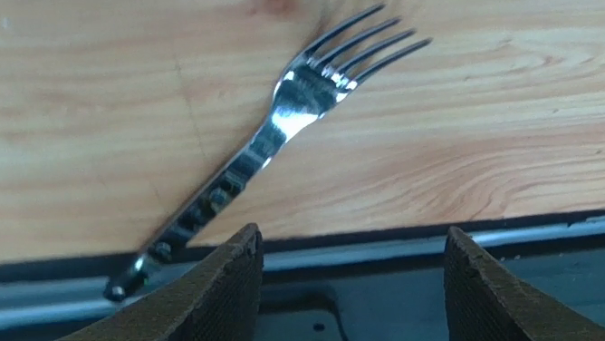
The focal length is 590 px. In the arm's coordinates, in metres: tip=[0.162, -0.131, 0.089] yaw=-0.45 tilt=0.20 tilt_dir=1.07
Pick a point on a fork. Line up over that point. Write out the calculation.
Fork: pixel (329, 70)
Where the gripper would land: (352, 67)
Gap right in the image ≈ -0.009 m
Gap up in the image ≈ -0.001 m
Image right, in the arm's axes = (cos(yaw), sin(yaw)) = (cos(-0.45), sin(-0.45)) = (0.900, -0.435)
Image up, in the arm's axes = (-sin(yaw), cos(yaw)) = (0.435, 0.900)
Move = gap right × image right + gap up × image up = -0.009 × (0.900, -0.435) + (-0.001) × (0.435, 0.900) = (-0.009, 0.003) m
Target = tip + move = (0.162, -0.131) + (-0.009, 0.003) = (0.153, -0.128) m
Distance to move = √((-0.009)² + 0.003²) = 0.009 m
Lined up already (within 0.02 m)? 0.009 < 0.02, so yes
